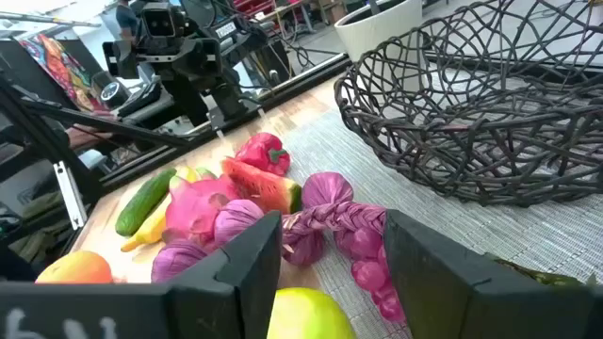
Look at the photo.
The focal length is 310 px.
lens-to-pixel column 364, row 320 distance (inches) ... 8
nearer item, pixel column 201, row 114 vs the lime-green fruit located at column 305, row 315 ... lime-green fruit located at column 305, row 315
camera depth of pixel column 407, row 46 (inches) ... 17
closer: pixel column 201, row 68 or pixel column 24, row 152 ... pixel column 201, row 68
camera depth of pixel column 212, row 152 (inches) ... 27
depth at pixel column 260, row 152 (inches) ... 17
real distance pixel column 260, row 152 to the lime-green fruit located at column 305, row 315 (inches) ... 11
